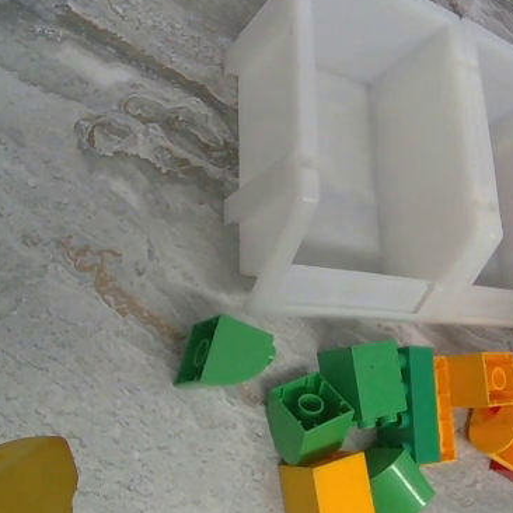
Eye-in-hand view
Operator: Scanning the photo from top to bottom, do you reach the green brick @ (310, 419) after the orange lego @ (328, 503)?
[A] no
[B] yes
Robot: A
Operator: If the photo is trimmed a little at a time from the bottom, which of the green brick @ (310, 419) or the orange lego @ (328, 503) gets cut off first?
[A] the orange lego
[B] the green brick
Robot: A
